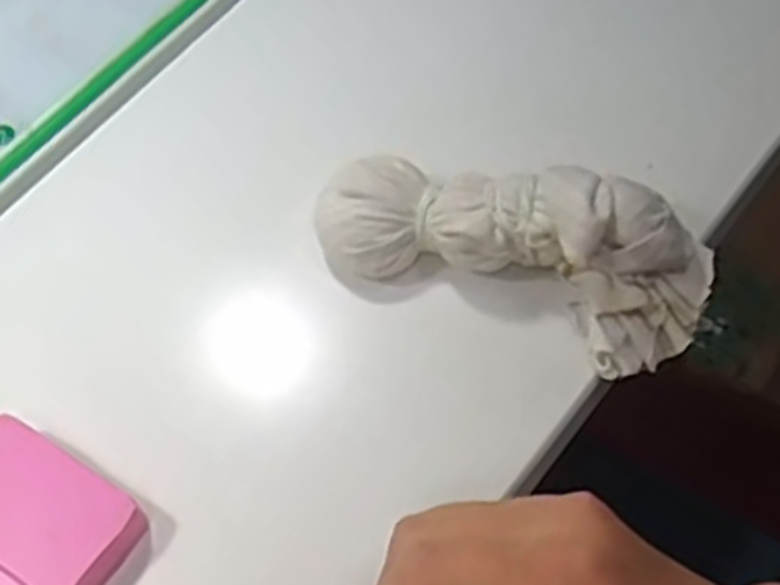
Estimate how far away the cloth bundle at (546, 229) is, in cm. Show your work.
Opposite edges: (335, 173), (702, 321)
Real size ≈ 15.6 cm
Size in pixels = sqrt((702 - 335)^2 + (321 - 173)^2) = 396 px
Focal length ≈ 970 px
Distance from the camera = focal length * real size / size in pixels = 970 * 15.6 / 396 = 38.2 cm
